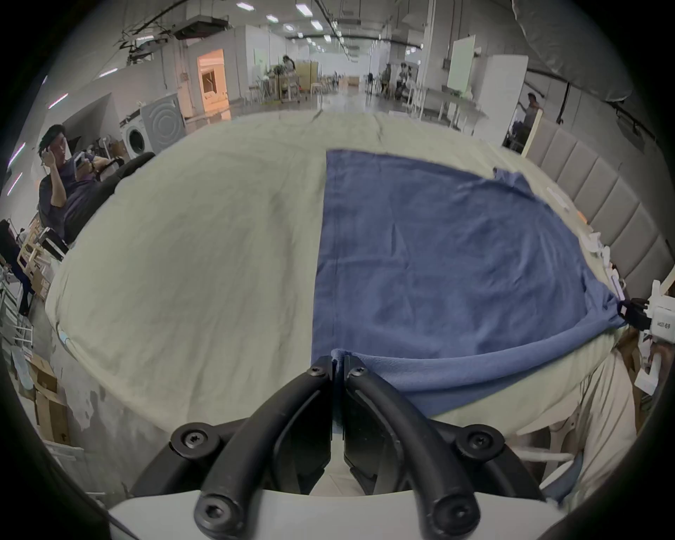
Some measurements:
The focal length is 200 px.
| the spot at pixel (436, 107) to the spot at pixel (325, 270) depth separation | 330.9 cm. |
| the spot at pixel (259, 175) observed depth | 30.9 cm. |
| range the spot at pixel (463, 412) to the spot at pixel (300, 186) | 34.0 cm. |
| viewer distance to the spot at pixel (300, 186) | 28.4 cm. |
| the spot at pixel (366, 247) vs the spot at pixel (463, 412) closest | The spot at pixel (463, 412). |
| the spot at pixel (475, 237) depth estimate | 24.0 cm. |
| spatial distance the spot at pixel (325, 270) to the spot at pixel (436, 107) | 584.1 cm. |
